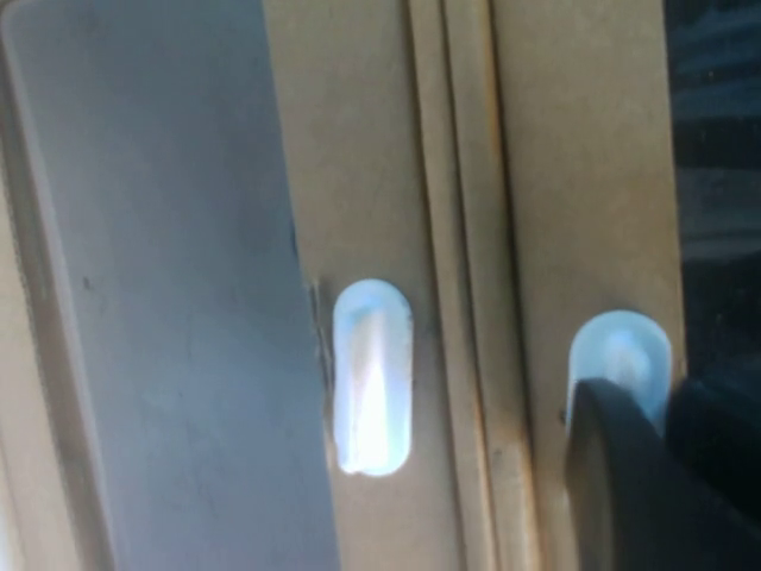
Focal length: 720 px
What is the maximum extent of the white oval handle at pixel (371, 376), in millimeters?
I make the white oval handle at pixel (371, 376) about 38 mm.
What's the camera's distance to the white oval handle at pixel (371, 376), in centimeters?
Around 12.8 cm.
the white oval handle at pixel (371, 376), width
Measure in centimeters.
1.4 cm or so.
